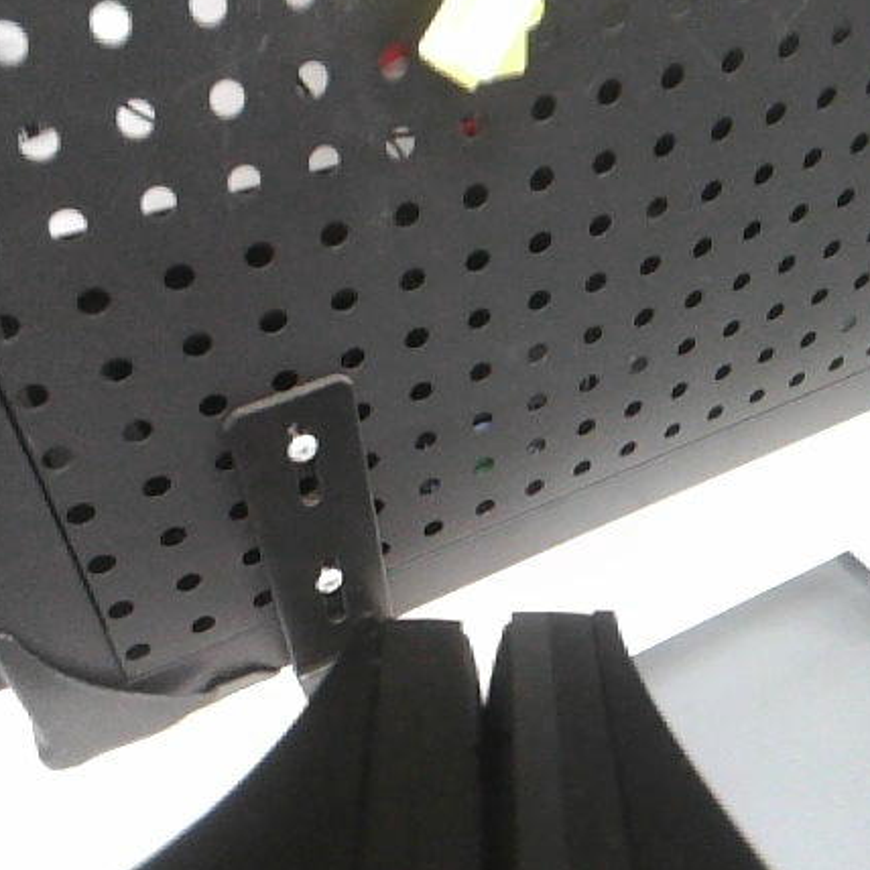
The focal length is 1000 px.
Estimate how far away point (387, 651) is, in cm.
10.1
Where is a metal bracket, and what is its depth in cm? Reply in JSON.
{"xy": [322, 513], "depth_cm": 24.3}
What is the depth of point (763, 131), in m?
0.249
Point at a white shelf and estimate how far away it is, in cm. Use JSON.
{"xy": [834, 494], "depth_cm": 32.8}
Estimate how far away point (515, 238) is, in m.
0.229
